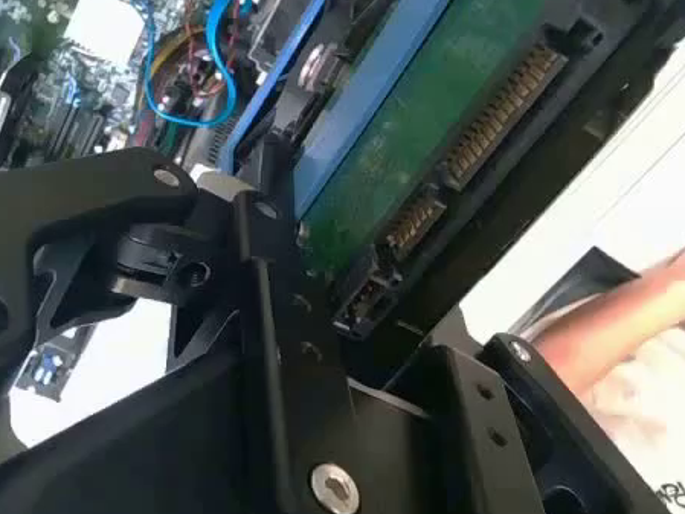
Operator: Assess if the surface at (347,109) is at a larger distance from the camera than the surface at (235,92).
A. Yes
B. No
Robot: B
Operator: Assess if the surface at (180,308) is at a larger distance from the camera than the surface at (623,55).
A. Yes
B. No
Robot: A
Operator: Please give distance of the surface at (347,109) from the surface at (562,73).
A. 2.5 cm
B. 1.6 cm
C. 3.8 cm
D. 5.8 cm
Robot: D
